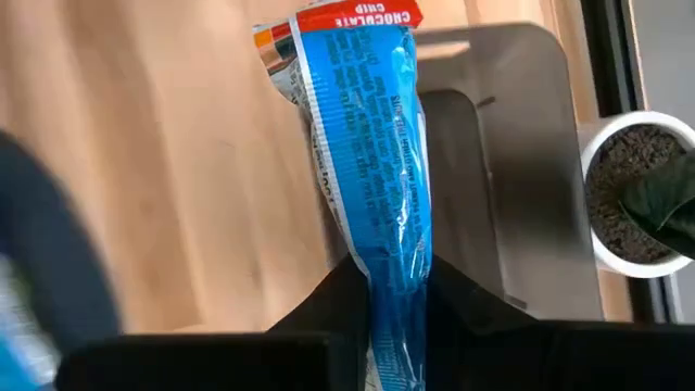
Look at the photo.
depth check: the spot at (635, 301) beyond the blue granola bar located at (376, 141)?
yep
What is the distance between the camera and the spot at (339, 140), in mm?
I'd estimate 80 millimetres.
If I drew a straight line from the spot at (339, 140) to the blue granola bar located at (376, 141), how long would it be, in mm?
I'd say 8 millimetres.
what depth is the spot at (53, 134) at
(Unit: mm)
That's 217 millimetres.
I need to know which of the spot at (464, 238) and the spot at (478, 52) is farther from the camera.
The spot at (464, 238), I'd say.
